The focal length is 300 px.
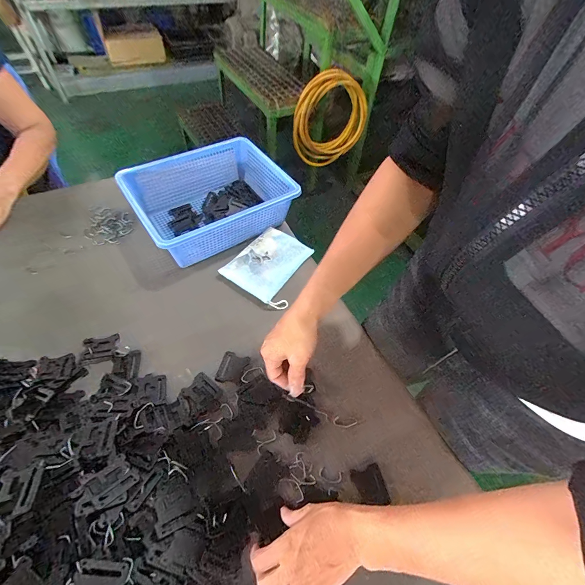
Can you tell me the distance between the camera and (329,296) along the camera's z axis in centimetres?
34.5

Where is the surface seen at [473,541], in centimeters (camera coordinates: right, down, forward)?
(13.6, 18.6, 22.7)

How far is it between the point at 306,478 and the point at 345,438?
78mm

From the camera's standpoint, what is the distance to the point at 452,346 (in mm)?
351

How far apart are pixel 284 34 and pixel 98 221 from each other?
2.230 metres

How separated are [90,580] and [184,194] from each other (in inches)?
25.99

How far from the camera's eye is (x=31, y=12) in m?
1.699

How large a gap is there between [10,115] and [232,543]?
119.8 centimetres

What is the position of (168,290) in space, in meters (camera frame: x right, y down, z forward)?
(-0.241, -0.003, 0.591)

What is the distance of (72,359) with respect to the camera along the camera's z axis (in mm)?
473

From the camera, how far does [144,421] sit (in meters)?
0.424

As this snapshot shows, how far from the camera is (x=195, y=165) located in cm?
69.0

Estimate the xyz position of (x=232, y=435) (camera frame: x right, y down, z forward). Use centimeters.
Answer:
(-8.5, 20.5, 43.6)

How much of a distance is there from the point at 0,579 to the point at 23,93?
101.9 cm

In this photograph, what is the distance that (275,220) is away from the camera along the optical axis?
0.669m

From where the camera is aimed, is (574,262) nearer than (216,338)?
Yes

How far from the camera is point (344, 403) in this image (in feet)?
1.556

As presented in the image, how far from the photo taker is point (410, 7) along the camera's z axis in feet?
4.161

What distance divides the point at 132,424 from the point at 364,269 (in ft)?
1.223

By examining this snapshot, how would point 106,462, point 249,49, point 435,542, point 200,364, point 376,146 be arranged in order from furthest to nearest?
point 249,49, point 376,146, point 200,364, point 106,462, point 435,542

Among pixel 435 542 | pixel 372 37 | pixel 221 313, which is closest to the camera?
pixel 435 542

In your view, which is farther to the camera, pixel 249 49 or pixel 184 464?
pixel 249 49

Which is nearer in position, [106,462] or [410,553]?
[410,553]
